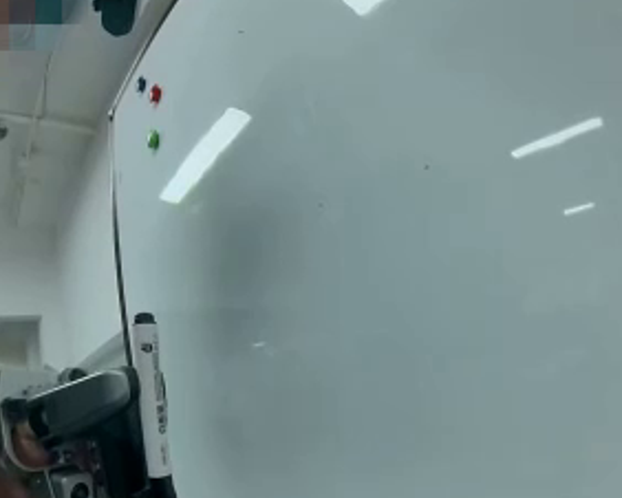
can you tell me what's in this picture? a tilted view of a big, shiny whiteboard with three small colored magnets near its edge, ceiling lights reflected in it, and a gripper with a marker at the lower left.
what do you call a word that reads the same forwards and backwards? it's called a palindrome.
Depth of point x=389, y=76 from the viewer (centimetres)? 22.9
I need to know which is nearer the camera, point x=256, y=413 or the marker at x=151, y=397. marker at x=151, y=397
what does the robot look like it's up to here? it seems to be getting ready to write or draw on the whiteboard.
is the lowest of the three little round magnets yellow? no, it's green
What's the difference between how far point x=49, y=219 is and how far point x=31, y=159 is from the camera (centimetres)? 70.1
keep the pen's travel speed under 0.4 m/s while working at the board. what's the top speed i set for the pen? you set it at 0.4 m/s.
